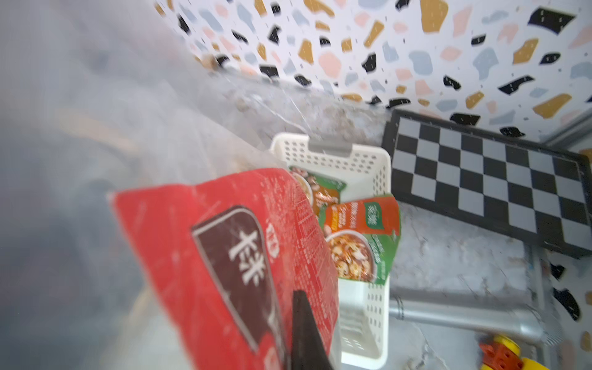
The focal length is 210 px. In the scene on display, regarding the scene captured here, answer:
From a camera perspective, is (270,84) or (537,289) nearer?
(537,289)

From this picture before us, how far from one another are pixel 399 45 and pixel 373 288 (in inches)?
16.82

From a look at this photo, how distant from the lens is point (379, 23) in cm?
39.5

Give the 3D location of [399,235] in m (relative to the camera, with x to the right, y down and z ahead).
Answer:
(0.154, 0.069, 0.296)

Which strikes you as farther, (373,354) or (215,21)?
(215,21)

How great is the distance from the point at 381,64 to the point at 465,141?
226mm

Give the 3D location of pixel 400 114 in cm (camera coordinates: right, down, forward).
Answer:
(23.3, -14.0, 44.5)

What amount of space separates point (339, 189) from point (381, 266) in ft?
0.542

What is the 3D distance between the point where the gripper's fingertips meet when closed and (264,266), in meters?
0.030

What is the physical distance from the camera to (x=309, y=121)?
50.4 cm

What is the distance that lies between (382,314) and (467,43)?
1.481ft

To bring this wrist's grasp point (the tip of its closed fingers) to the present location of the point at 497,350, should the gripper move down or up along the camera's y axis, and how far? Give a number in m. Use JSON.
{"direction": "down", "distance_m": 0.166}

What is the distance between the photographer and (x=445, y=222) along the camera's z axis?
1.283ft

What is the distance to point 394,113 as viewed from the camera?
0.447m

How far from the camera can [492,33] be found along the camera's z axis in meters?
0.347

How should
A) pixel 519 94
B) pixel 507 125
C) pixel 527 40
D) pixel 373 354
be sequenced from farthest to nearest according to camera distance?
pixel 507 125 → pixel 519 94 → pixel 527 40 → pixel 373 354

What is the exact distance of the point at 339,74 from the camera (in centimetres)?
51.1

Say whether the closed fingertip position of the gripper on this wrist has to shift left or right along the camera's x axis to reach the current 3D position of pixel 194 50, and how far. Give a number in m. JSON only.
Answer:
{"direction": "left", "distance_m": 0.288}

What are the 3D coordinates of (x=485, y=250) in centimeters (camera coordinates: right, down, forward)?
(34.5, 11.0, 36.7)

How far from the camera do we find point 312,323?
0.072m

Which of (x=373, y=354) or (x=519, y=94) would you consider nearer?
(x=373, y=354)

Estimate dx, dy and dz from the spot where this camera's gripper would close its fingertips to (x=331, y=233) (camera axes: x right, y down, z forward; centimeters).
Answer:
(6.8, 2.9, 26.1)

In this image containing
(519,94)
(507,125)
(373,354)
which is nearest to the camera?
(373,354)

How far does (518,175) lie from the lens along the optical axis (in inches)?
14.92

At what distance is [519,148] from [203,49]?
0.782 meters

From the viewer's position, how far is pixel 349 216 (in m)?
0.350

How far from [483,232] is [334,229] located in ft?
0.924
